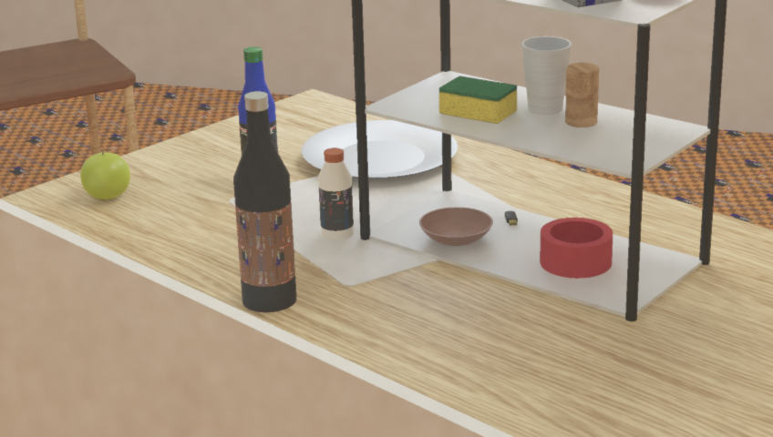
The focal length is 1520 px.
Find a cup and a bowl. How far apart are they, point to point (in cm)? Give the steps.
Cup: at (545, 73), depth ≈ 212.5 cm
Bowl: at (456, 225), depth ≈ 228.9 cm
Offset across the image ≈ 24.4 cm
Depth offset = 228.9 - 212.5 = 16.4 cm
Straight-line distance = √(offset across the image² + depth offset²) = √(24.4² + 16.4²) = 29.4 cm
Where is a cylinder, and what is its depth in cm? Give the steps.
Location: (582, 95)
Edges: (581, 127), (582, 63)
Apparent size = √((582 - 581)² + (127 - 63)²) = 64 px
True size ≈ 8.8 cm
Depth = focal length · true size / apparent size = 1520 · 8.8 / 64 = 209.0 cm
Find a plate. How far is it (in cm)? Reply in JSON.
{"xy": [384, 147], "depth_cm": 261.0}
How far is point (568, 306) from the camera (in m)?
2.069
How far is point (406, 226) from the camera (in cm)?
230.6
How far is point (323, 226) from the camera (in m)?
2.282
